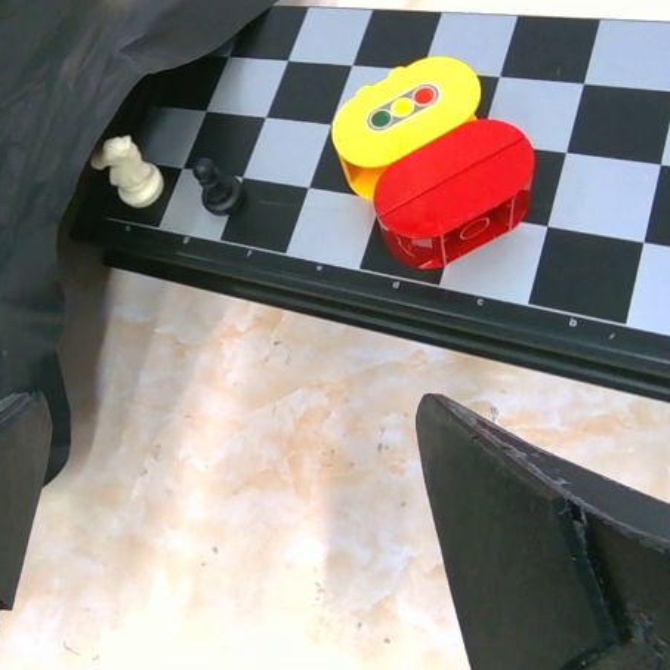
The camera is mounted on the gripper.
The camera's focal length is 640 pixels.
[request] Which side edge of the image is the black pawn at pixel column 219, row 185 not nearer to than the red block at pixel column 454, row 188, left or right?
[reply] right
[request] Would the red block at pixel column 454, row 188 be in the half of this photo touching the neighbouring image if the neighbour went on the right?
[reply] yes
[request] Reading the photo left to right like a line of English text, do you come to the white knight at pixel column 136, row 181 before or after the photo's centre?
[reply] before
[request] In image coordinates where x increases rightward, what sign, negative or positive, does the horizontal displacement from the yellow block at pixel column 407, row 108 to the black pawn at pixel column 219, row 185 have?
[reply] negative
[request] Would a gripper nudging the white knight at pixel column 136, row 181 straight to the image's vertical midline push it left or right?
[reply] right
